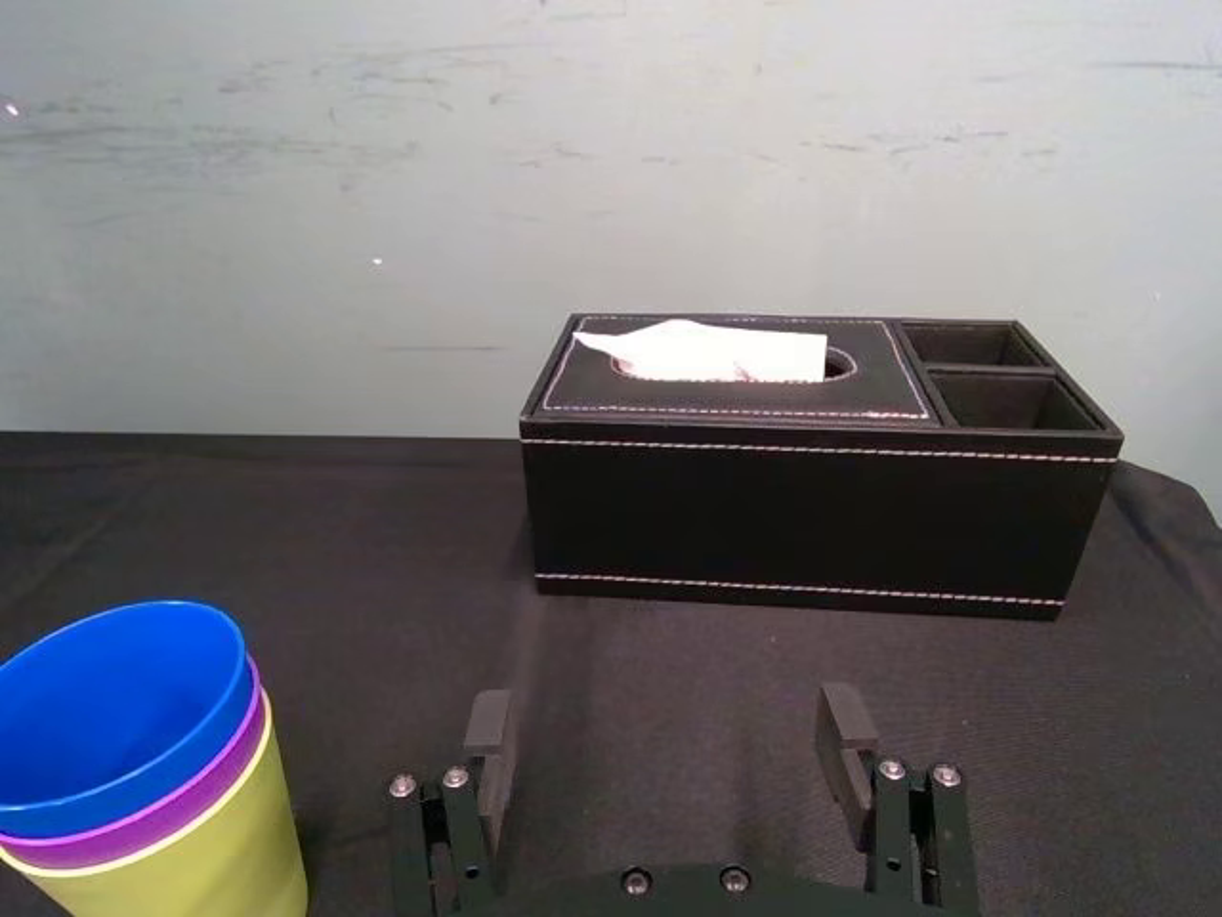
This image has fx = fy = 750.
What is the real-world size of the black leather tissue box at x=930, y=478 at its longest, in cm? 23.4 cm
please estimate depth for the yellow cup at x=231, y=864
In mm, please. 188 mm
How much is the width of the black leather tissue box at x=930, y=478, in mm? 147 mm
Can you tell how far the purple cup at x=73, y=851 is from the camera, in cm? 16.1 cm
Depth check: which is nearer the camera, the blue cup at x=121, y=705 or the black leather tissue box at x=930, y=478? the blue cup
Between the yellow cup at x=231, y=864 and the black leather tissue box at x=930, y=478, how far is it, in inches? 10.6 in
